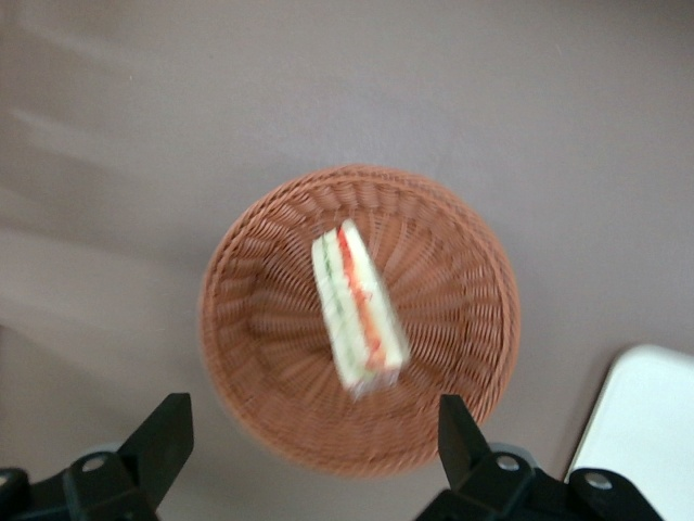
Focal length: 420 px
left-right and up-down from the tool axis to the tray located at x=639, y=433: 32.3 centimetres to the right, 17.1 centimetres down.
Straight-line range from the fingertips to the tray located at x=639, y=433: 44.6 centimetres.
